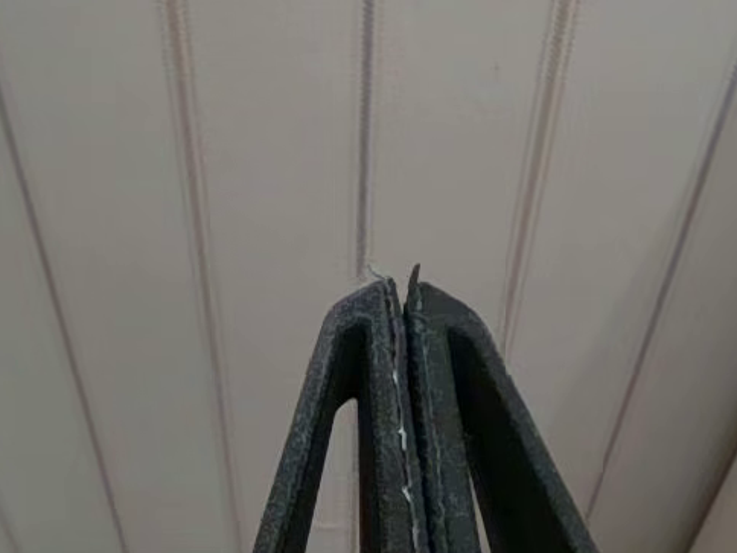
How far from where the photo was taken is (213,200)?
74.0 centimetres

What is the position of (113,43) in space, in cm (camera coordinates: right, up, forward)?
(-16.6, 15.0, 65.1)

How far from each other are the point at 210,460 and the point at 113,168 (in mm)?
351

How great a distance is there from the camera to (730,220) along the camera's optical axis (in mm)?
775

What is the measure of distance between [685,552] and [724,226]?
47.1 centimetres

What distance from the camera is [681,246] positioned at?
79.0cm

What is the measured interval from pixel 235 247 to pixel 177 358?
0.452 feet

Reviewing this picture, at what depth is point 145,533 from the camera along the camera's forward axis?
1.032 metres

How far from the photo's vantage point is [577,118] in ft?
2.320

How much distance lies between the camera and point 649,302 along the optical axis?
32.66 inches

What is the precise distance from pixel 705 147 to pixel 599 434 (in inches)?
12.74

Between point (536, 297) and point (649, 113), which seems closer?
point (649, 113)

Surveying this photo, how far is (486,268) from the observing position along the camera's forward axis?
0.799 metres

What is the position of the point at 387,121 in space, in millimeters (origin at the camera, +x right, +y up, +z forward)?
(12, 106, 702)

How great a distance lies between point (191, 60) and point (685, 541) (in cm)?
75.4

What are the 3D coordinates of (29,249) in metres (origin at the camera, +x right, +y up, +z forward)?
(-0.262, 0.021, 0.762)

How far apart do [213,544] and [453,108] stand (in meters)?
0.581

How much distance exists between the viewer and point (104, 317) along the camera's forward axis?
815mm

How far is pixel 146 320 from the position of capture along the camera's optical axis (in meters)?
0.820
